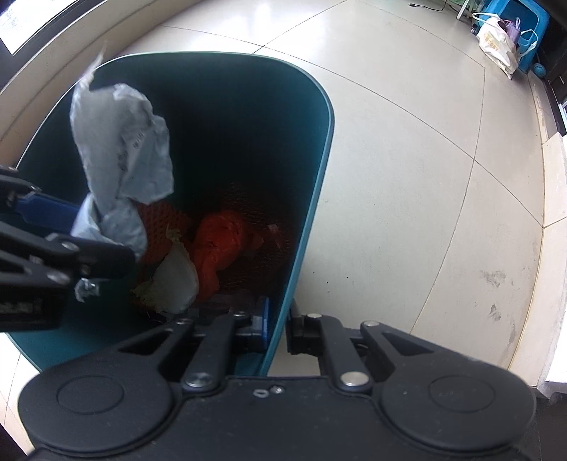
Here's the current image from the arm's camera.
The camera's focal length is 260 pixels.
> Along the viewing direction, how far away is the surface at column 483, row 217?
40.4 cm
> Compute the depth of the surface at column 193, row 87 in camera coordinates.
15.0 cm
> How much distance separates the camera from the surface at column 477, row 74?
55.5 cm
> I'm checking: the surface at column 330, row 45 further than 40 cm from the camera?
yes
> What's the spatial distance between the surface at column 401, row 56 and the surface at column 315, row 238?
58.3 cm
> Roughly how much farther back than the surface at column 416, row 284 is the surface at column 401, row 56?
16.5 cm
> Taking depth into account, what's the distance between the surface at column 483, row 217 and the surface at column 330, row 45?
53.2 cm
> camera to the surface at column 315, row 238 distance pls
38.0 cm
